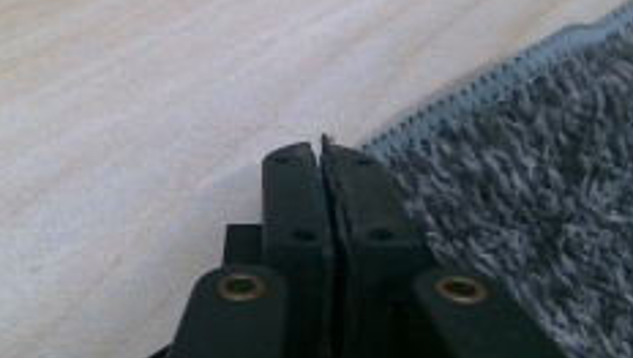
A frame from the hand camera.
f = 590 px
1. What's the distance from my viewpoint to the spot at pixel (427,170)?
4.2 inches
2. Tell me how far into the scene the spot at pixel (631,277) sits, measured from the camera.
4.0 inches
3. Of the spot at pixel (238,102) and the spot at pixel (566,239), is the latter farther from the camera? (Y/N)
N
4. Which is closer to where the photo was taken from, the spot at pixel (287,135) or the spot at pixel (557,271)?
The spot at pixel (557,271)
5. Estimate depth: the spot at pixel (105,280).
4.4 inches
